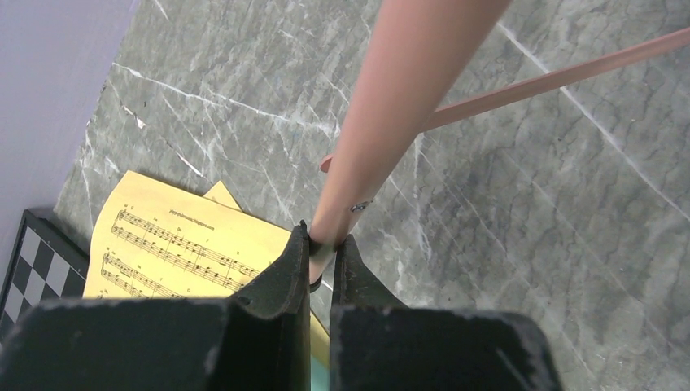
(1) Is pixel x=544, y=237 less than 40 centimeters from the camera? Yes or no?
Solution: yes
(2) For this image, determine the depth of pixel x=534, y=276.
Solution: It's 18.6 centimeters away.
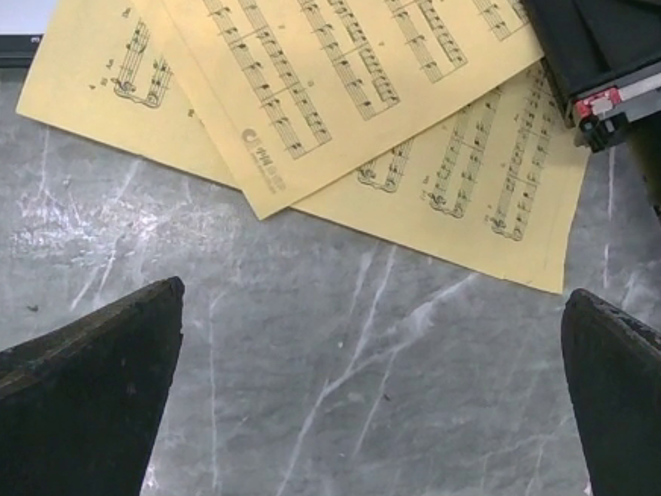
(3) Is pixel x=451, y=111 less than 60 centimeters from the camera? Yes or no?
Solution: yes
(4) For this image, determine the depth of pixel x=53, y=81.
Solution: It's 31.5 centimeters away.
